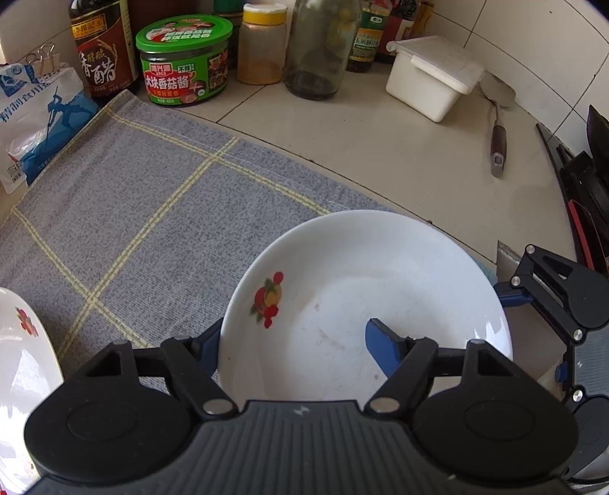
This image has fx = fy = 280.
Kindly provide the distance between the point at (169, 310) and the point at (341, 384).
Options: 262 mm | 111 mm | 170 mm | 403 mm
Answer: 111 mm
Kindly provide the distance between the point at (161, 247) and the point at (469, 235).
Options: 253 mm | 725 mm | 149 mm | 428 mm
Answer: 253 mm
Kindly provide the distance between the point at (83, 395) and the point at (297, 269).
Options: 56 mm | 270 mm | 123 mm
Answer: 123 mm
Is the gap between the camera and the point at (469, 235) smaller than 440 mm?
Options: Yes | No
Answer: Yes
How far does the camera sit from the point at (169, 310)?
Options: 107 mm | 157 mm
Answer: 157 mm
